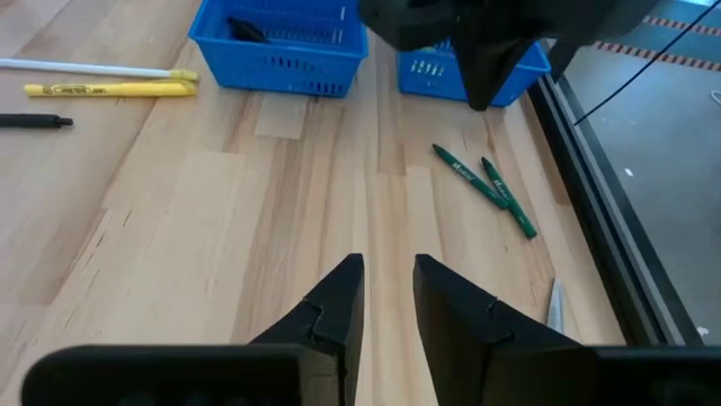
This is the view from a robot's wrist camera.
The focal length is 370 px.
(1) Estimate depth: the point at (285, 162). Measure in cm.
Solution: 31.2
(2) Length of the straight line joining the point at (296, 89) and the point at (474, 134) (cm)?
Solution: 18.3
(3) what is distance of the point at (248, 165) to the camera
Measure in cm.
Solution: 30.5
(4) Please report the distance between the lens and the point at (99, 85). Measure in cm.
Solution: 32.1
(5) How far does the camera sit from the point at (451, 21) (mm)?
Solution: 191
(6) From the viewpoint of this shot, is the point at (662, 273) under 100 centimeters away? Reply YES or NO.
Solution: NO
